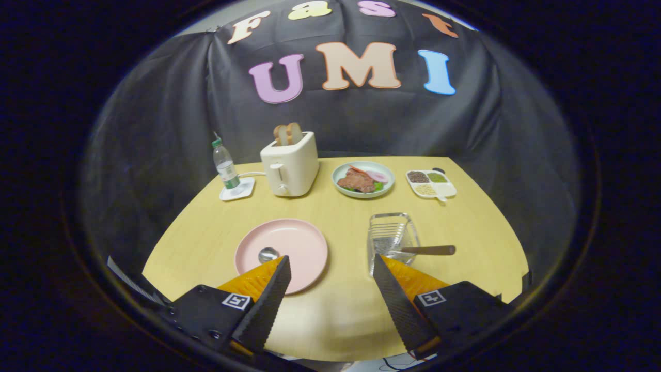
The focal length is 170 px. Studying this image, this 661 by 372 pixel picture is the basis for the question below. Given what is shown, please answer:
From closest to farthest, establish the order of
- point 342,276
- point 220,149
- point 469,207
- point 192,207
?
1. point 342,276
2. point 469,207
3. point 220,149
4. point 192,207

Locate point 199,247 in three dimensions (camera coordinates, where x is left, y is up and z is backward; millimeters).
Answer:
(386, -180, -345)

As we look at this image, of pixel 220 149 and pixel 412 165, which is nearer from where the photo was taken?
pixel 220 149

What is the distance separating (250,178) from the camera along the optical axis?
0.650m

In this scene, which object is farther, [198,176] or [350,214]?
[198,176]

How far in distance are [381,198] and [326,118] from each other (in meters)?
0.504

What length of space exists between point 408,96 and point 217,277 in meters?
0.992

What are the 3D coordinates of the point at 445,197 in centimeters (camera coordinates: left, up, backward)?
(-36.2, -1.6, -46.4)

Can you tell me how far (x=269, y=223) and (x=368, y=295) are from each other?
296 mm

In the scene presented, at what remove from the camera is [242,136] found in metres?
0.798

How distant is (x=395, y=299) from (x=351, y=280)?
0.236m

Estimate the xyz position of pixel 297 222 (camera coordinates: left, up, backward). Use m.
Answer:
(0.089, -0.081, -0.400)

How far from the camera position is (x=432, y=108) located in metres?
0.590

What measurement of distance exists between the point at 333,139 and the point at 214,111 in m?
0.722

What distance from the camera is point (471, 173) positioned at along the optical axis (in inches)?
26.93

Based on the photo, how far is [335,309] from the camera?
23.1cm

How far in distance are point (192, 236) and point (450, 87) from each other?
1.229 metres

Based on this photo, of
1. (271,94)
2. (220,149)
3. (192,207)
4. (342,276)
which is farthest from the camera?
(271,94)

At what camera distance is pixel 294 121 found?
0.739m

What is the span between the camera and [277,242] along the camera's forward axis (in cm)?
36.9

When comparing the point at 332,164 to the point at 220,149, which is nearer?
the point at 220,149

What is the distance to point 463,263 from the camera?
0.263m

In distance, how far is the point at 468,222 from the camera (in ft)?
1.192
